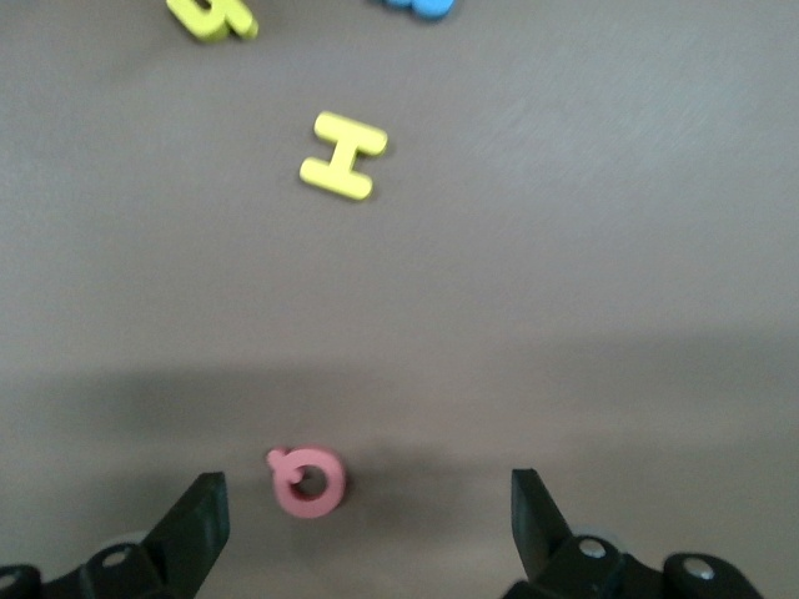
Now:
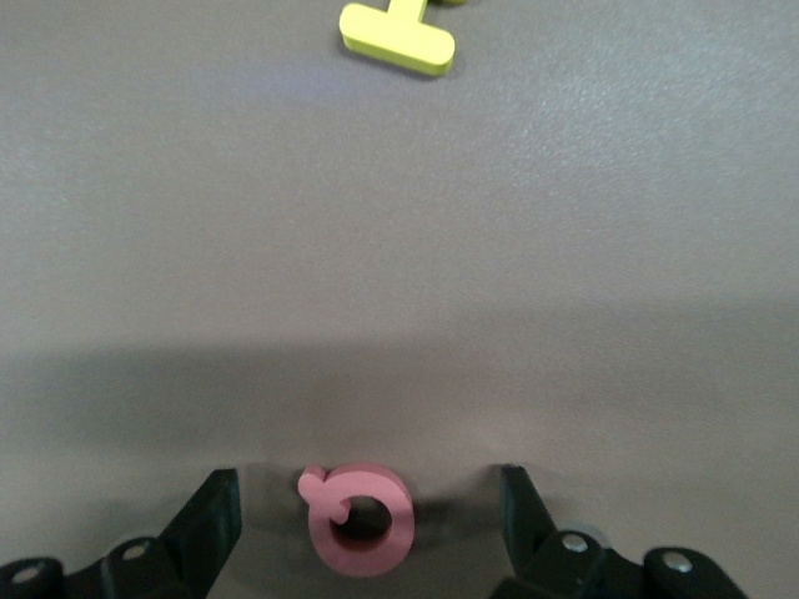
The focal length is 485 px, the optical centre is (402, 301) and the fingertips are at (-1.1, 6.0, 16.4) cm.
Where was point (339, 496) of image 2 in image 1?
[295, 465]
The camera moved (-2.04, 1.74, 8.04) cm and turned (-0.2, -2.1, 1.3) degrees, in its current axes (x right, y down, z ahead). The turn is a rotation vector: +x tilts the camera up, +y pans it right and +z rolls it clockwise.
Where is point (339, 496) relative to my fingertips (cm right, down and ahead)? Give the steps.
In image 1: (295, 465)
Lens distortion: small
Corrected for the turn = (295, 465) rotated by (0.2, 2.1, -1.3) degrees = (317, 464)
Shift in y = 464 - 496 = -32 px
Pixels from centre = 464 - 301 = 163 px
Depth = (focal length * move down - pixels from centre * move ahead) / shift = (485 * 1.74 - 163 * 8.04) / (-32) = (843.9 - 1310.52) / (-32) = -466.62 / (-32) = 14.6 cm
Right of the camera = (x - centre x) * depth / focal length = (339 - 402) * 14.6 / 485 = -1.9 cm
Down from the camera = (y - centre y) * depth / focal length = (496 - 301) * 14.6 / 485 = 5.9 cm
Offset = (right, down, depth) - fingertips = (-1.9, 5.9, 14.6) - (-1.1, 6.0, 16.4) = (-0.8, -0.1, -1.8) cm
Would the fingertips close on that exact spot? yes
